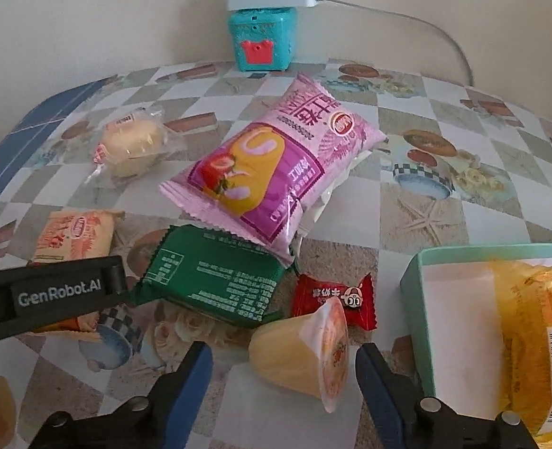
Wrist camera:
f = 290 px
Query: How far from the pink roll pack @ (x=277, y=173) is the point at (x=525, y=303)? I need it in centimetres.
Result: 13.2
Query: Which sits closer to the camera, the tipped jelly cup @ (x=305, y=358) or the point at (x=319, y=119), in this frame?
Result: tipped jelly cup @ (x=305, y=358)
Query: Need depth of the teal tray @ (x=412, y=277) from the camera. I need it in centimetres.
Result: 12.7
Query: Tell me the distance from the viewpoint to the point at (x=410, y=403). I need it in centimetres.
Result: 6.7
Query: Estimate the distance that separates the teal tray @ (x=412, y=277) and the tipped jelly cup @ (x=305, y=358). I need it in centimetres.
Result: 6.8
Query: Need depth of the pink roll pack @ (x=277, y=173) from the camera. I need it in centimetres.
Result: 11.5
